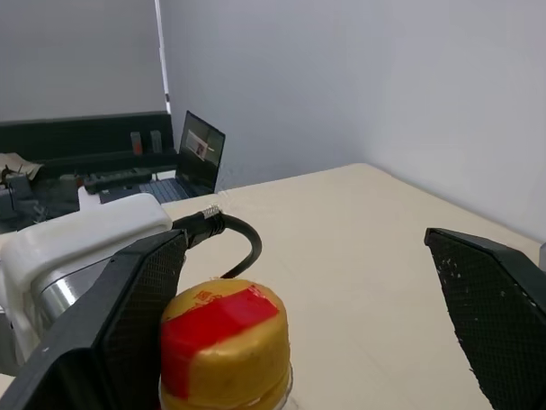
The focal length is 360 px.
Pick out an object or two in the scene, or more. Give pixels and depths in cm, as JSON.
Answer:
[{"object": "red-and-yellow cap", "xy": [224, 342], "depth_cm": 7.1}]

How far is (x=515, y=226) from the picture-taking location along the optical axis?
0.586m

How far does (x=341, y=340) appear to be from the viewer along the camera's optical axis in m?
0.375

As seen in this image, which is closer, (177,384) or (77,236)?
(177,384)

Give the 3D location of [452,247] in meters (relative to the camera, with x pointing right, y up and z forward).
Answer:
(0.045, -0.011, 0.090)

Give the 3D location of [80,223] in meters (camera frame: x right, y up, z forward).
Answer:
(-0.064, -0.006, 0.117)

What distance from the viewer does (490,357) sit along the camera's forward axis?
0.075 metres

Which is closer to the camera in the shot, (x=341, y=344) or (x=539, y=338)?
(x=539, y=338)

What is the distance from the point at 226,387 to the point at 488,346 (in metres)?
0.055

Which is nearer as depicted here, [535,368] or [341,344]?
[535,368]

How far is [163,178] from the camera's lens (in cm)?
94.8

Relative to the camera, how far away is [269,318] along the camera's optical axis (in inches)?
3.01

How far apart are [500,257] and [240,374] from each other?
59 millimetres

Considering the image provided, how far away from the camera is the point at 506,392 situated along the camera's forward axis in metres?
0.070

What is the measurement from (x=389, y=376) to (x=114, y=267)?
33.9 centimetres

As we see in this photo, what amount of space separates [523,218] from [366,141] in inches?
13.76

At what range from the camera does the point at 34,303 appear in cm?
10.8

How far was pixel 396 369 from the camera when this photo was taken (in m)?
0.345
